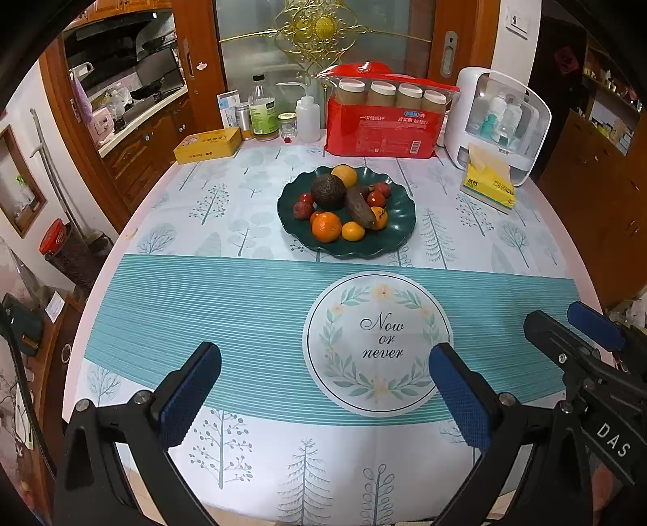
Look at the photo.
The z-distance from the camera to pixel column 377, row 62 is 14.9 in.
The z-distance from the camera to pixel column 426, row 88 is 16.1 in.
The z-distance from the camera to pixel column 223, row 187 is 19.4 in.
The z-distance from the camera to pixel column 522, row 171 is 18.7 in.
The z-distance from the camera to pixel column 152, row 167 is 49.4 in.
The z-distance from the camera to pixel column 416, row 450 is 8.8 in.
